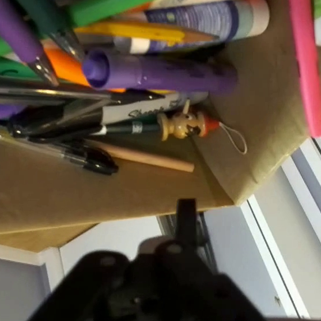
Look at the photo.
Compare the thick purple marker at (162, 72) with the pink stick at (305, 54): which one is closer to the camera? pink stick
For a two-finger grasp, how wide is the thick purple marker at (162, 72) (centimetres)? 1.7
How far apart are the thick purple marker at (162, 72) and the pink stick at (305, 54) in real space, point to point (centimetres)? 7.4
